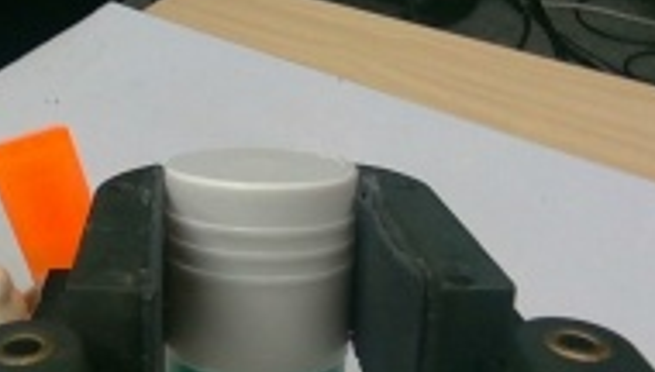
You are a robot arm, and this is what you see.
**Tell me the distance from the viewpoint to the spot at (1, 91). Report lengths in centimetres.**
Close to 44.4 cm.

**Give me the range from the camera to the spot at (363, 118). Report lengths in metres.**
0.401 m from the camera.

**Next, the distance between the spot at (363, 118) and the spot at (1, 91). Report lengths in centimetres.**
It comes to 22.7 cm.

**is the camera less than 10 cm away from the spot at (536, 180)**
No

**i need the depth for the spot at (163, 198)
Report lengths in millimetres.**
Estimated at 80 mm.

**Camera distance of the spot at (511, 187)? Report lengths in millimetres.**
The depth is 354 mm.

